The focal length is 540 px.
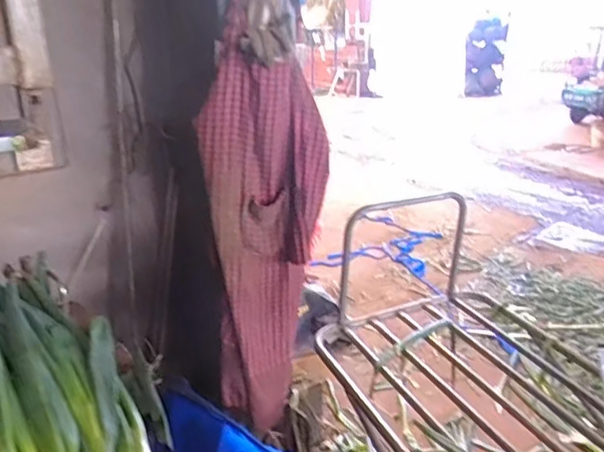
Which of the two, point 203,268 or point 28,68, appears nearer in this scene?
point 28,68

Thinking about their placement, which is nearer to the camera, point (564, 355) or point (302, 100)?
point (302, 100)

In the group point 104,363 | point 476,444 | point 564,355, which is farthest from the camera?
point 476,444

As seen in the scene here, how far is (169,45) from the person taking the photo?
1.719 metres

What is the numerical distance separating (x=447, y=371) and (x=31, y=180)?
1.738 m

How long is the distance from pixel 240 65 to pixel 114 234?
2.391 ft

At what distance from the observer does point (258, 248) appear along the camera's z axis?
145.8 cm

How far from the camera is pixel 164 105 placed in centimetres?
178.2

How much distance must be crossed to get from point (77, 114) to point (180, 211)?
0.482 metres

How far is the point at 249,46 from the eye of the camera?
129.7 cm

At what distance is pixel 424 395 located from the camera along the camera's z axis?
2.612 meters

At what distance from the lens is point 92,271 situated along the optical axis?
1759 mm

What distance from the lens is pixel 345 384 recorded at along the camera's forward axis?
1638 millimetres

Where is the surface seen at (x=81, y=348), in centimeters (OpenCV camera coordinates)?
(-35.9, 19.9, 87.1)

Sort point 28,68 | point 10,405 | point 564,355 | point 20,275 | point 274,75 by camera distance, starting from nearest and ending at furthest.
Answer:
point 10,405 < point 28,68 < point 20,275 < point 274,75 < point 564,355

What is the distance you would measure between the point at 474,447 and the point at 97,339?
6.251ft

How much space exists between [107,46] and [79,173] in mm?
401

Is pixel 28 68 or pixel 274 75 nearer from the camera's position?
pixel 28 68

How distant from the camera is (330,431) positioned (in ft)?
7.032

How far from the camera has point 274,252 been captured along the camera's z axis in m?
1.498

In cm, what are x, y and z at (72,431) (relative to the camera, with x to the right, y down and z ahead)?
(-30.9, 27.8, 72.3)

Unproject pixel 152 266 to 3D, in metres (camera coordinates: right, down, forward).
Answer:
(-0.515, 0.141, 1.841)

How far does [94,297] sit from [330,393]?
136.3 cm
